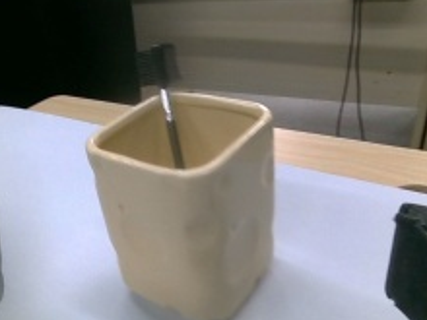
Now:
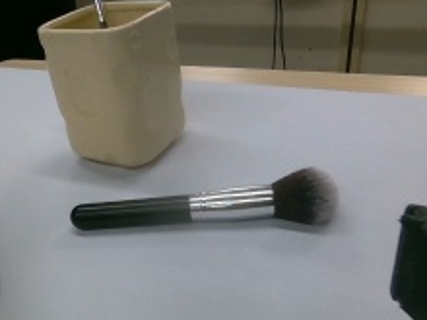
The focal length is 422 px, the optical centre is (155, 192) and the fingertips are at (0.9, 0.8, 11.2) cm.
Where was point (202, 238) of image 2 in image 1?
out of view
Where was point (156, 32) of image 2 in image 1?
[251, 157]
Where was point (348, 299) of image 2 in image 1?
out of view
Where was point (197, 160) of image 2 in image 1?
[290, 317]
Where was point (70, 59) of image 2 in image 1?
[128, 195]
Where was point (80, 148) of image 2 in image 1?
[133, 284]
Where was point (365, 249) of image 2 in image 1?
out of view
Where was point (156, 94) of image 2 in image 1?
[243, 241]
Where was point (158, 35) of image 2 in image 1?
[253, 161]
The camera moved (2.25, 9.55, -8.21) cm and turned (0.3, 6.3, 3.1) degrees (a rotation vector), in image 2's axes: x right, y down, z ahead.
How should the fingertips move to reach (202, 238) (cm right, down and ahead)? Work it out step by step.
Match in image 1: out of view, so can't triangulate
Estimated depth ≈ 25.5 cm
Right of the camera = (x - centre x) × depth / focal length = (202 - 155) × 25.5 / 422 = 2.8 cm
Down from the camera = (y - centre y) × depth / focal length = (238 - 192) × 25.5 / 422 = 2.8 cm
Offset = (right, down, depth) - fingertips = (2.8, 2.8, 25.5) - (0.9, 0.8, 11.2) = (1.9, 2.0, 14.3) cm
If I closed now, would that point be between the fingertips? no
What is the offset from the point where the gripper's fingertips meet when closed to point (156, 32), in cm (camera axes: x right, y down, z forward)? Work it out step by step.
Match in image 1: (251, 157)
Lens distortion: small
With the camera's turn undone = (251, 157) rotated by (-0.3, -6.3, -3.1) degrees = (201, 156)
Shift in y = 156 - 32 = 124 px
Pixels from centre = 156 - 192 = -36 px
Depth = (focal length × move down - pixels from centre × move ahead) / shift = (422 × 9.55 - (-36) × (-8.21)) / 124 = (4030.1 - 295.56) / 124 = 3734.54 / 124 = 30.1 cm
Right of the camera = (x - centre x) × depth / focal length = (156 - 155) × 30.1 / 422 = 0.1 cm
Down from the camera = (y - centre y) × depth / focal length = (32 - 192) × 30.1 / 422 = -11.4 cm
Offset = (right, down, depth) - fingertips = (0.1, -11.4, 30.1) - (0.9, 0.8, 11.2) = (-0.8, -12.2, 18.9) cm
If I closed now, would that point be between the fingertips? no
